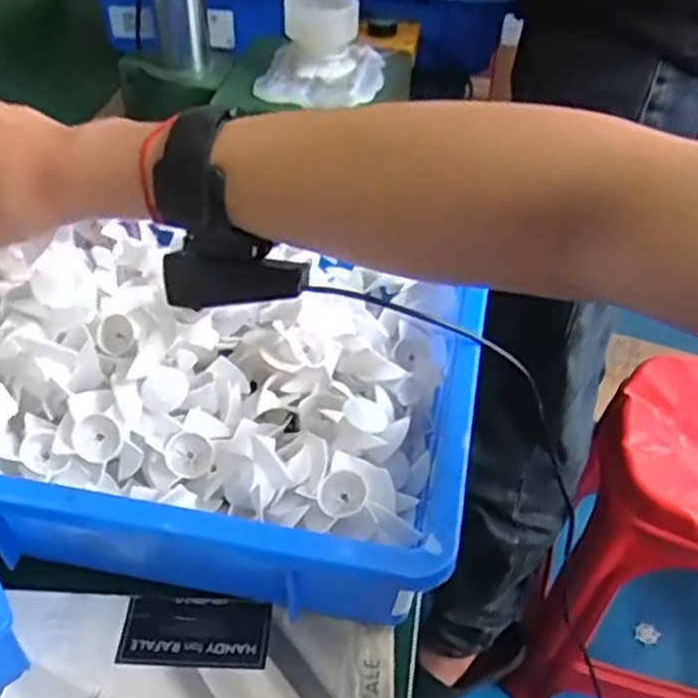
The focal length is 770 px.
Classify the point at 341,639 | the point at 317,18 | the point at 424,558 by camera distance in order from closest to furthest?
the point at 424,558 → the point at 341,639 → the point at 317,18

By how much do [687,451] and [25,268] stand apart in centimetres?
73.1

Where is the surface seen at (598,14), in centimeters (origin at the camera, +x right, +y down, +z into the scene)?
(21.1, -27.6, 69.9)

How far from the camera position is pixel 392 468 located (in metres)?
0.400

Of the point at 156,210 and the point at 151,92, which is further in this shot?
the point at 151,92

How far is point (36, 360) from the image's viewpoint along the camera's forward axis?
1.249 feet

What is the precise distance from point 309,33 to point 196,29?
0.103 meters

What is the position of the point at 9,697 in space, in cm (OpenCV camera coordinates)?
(-15.8, 16.4, 34.0)

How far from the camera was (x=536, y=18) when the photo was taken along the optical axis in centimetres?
76.8

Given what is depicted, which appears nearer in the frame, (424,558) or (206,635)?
(424,558)

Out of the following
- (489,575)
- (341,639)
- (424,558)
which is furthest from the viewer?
(489,575)

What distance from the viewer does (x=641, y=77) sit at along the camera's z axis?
695 mm

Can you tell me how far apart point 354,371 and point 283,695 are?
0.579 feet

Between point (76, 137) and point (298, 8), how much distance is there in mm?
351

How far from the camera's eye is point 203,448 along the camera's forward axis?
1.320 ft

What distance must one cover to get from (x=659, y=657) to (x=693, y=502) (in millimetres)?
477

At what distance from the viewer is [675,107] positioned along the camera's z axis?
688 mm

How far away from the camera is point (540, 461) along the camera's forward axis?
82.7 centimetres

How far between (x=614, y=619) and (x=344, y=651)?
968mm

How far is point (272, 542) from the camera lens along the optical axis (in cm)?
32.2

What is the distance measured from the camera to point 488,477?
0.842m

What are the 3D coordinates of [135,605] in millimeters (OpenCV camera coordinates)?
(-109, 132, 378)

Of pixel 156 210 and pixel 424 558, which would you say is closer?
pixel 424 558
